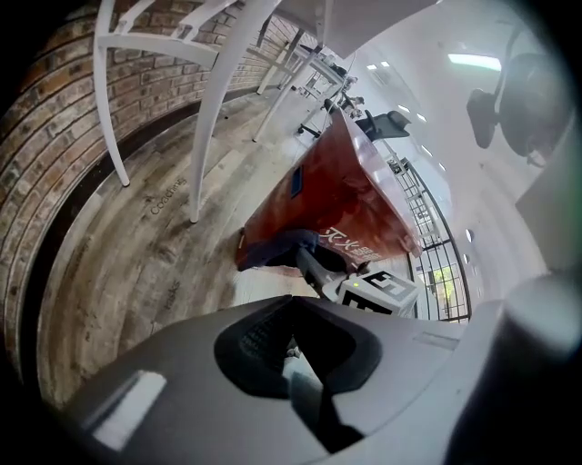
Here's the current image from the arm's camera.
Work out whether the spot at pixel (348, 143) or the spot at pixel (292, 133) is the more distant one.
The spot at pixel (292, 133)

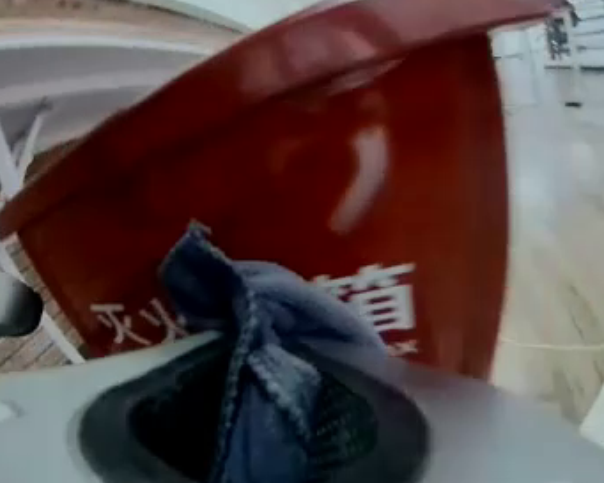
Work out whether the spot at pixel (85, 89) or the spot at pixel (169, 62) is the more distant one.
The spot at pixel (169, 62)

